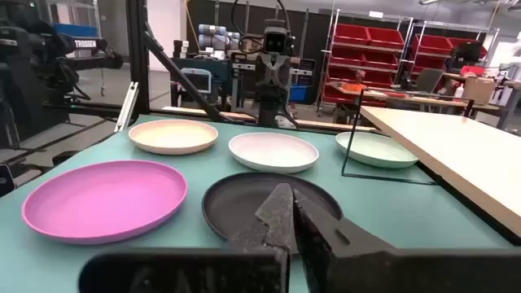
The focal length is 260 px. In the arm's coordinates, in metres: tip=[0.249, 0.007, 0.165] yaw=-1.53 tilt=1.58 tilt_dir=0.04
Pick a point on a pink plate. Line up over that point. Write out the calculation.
Pink plate: pixel (109, 199)
Where the gripper would land: below the image
Offset right in the image ≈ -0.219 m
Offset up in the image ≈ 0.235 m
Image right, in the arm's axes = (cos(yaw), sin(yaw)) = (cos(-1.53), sin(-1.53)) = (0.041, -0.999)
Image up, in the arm's axes = (-sin(yaw), cos(yaw)) = (0.999, 0.041)
Move = offset right * image right + offset up * image up = -0.219 * (0.041, -0.999) + 0.235 * (0.999, 0.041) = (0.226, 0.228) m
Target = tip + move = (0.249, 0.007) + (0.226, 0.228) = (0.475, 0.235) m
Length of the move = sqrt(0.226^2 + 0.228^2) = 0.321 m
Lined up before the move (within 0.02 m)? 0.321 >= 0.02, so no
